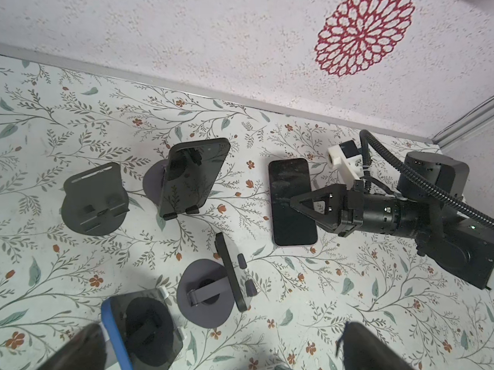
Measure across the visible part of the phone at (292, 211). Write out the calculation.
Physical size: about 15.6 cm
Edge pixels: (288, 159), (296, 245)
Size in the image = sqrt((296 - 288)^2 + (245 - 159)^2) = 86 px
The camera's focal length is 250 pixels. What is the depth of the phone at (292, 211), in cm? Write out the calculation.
Depth = focal length * physical size / size in the image = 250 * 15.6 / 86 = 45.3 cm
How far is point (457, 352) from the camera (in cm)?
44.5
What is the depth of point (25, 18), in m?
0.409
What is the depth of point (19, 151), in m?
0.355
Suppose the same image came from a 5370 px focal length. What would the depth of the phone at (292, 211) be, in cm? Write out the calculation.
Depth = focal length * physical size / size in the image = 5370 * 15.6 / 86 = 974.1 cm
